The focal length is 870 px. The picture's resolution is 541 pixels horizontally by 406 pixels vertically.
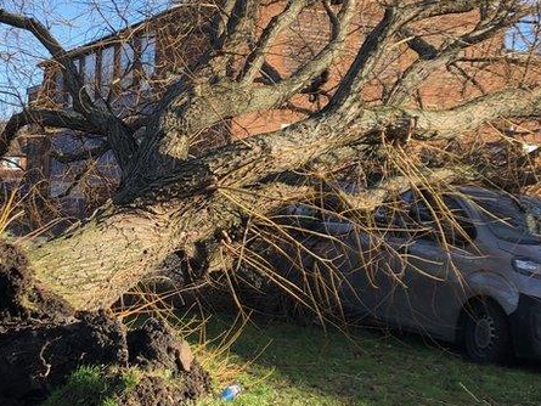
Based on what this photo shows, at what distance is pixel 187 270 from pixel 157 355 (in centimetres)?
375

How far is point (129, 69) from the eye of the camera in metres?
10.6

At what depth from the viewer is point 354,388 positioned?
7.17m

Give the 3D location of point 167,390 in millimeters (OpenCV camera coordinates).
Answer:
(-513, 933, 4248)

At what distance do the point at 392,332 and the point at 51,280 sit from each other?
5.23 m

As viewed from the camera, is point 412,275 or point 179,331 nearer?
point 179,331

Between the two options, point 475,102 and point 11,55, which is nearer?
point 475,102

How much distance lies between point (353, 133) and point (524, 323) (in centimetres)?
258

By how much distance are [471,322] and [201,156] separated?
3.62m

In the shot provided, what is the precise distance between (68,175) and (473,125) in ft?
15.2

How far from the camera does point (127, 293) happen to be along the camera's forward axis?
7161mm

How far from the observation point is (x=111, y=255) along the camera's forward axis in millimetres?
6525

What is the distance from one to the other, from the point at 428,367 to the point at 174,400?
177 inches

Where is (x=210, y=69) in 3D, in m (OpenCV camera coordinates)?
(-0.62, -1.38, 9.01)

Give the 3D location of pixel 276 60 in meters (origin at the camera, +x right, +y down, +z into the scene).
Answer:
(0.09, -2.32, 14.24)

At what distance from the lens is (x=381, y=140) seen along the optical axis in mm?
7712

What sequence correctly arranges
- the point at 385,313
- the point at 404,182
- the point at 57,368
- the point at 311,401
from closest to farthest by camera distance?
the point at 57,368, the point at 311,401, the point at 404,182, the point at 385,313

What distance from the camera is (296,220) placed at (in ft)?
27.3

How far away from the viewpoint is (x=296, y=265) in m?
8.32

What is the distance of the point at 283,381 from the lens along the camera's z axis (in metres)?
7.25

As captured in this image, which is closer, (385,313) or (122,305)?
(122,305)

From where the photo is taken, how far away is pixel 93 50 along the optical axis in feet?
35.0

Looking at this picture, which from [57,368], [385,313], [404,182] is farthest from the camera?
[385,313]
